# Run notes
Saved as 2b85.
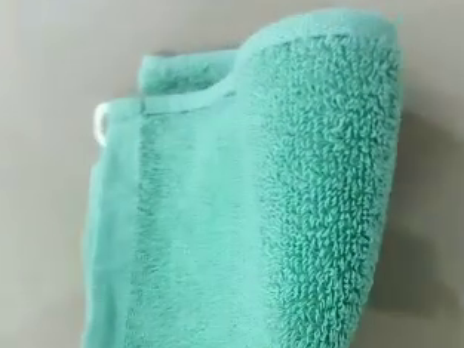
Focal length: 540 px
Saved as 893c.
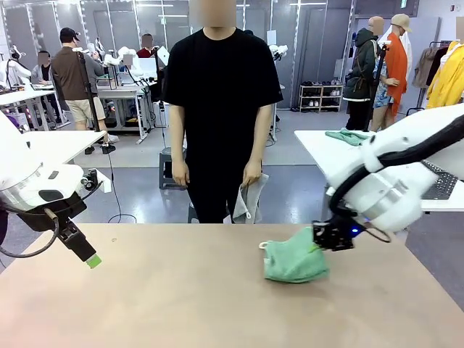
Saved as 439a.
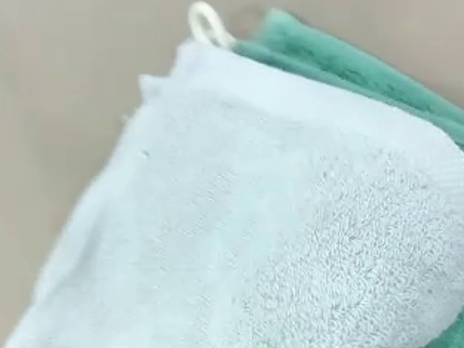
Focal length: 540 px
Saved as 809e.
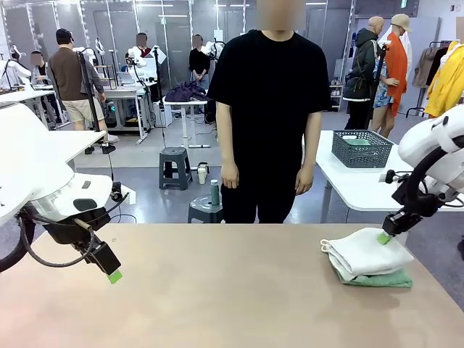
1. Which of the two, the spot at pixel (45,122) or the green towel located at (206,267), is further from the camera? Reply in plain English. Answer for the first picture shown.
Comparing how far the spot at pixel (45,122) and the green towel located at (206,267) are from the camera, the farther is the spot at pixel (45,122).
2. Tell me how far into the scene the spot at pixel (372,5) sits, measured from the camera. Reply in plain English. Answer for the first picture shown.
Looking through the camera, the spot at pixel (372,5) is about 20.3 cm away.
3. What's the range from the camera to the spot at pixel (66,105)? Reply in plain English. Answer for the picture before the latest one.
In camera coordinates, the spot at pixel (66,105) has a depth of 30.2 cm.
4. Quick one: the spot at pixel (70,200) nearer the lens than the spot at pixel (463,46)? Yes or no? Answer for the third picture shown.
No.
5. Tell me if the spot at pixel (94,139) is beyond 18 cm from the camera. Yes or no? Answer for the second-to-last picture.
Yes.
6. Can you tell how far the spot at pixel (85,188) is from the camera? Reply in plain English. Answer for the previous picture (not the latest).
The scene depth at the spot at pixel (85,188) is 29.3 cm.
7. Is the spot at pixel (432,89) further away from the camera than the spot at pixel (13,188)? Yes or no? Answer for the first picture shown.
No.
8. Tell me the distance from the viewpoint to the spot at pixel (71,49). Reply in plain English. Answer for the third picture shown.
Seen from the camera, the spot at pixel (71,49) lies at a depth of 30.4 cm.
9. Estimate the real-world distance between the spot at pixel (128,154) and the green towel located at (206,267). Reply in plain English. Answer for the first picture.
The spot at pixel (128,154) and the green towel located at (206,267) sit about 6.3 cm from each other.
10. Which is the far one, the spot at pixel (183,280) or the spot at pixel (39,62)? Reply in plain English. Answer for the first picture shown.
As for the spot at pixel (183,280) and the spot at pixel (39,62), the farther away is the spot at pixel (39,62).
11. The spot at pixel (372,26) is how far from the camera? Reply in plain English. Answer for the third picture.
From where the picture was taken, the spot at pixel (372,26) is about 25.5 cm away.
